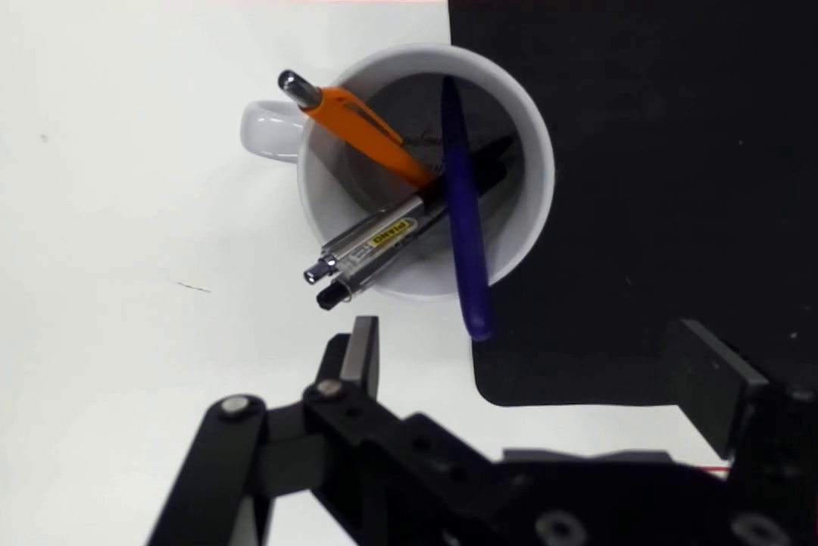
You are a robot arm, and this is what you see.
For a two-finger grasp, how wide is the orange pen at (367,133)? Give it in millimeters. 14 millimeters.
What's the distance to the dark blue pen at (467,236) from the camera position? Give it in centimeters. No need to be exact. 18 centimeters.
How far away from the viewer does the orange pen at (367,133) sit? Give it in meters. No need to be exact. 0.18 meters.
